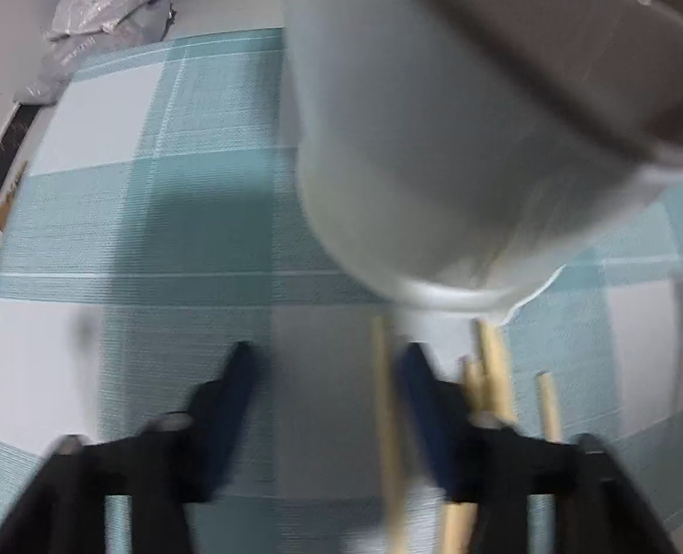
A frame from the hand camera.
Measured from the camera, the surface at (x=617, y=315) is 0.127 m away.
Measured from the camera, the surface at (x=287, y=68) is 0.162 m away.
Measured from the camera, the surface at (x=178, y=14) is 0.787 m away.
